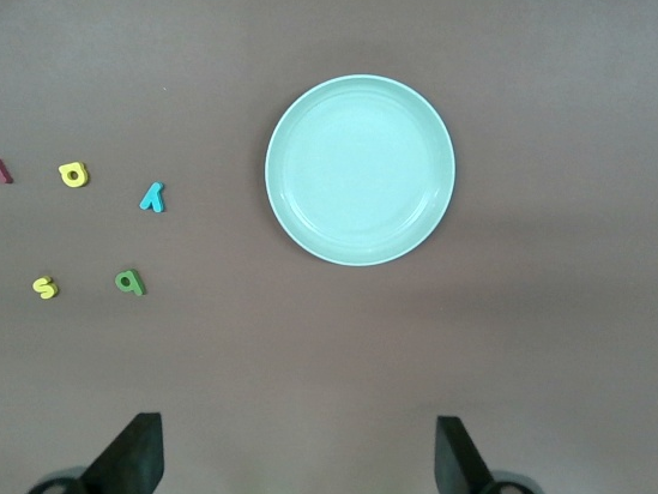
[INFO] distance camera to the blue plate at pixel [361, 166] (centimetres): 50.3
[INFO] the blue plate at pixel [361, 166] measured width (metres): 0.198
